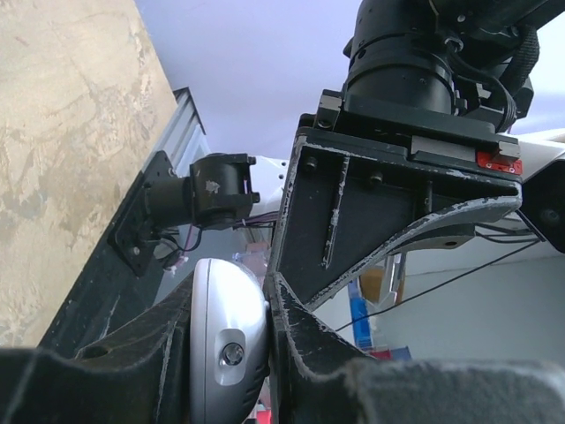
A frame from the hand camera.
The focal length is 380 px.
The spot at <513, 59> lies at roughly 22.5cm from the camera.
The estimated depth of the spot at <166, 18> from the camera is 62.2cm.
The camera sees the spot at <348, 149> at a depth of 16.6cm.
